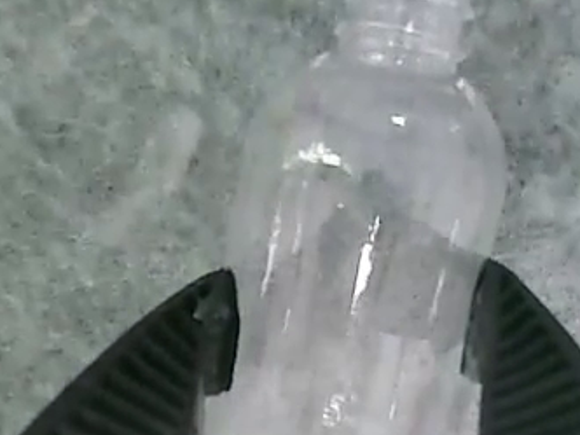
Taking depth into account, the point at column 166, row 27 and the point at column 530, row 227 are 3.1 inches apart.
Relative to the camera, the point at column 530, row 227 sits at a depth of 6.1 inches.
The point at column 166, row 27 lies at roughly 5.3 inches from the camera.
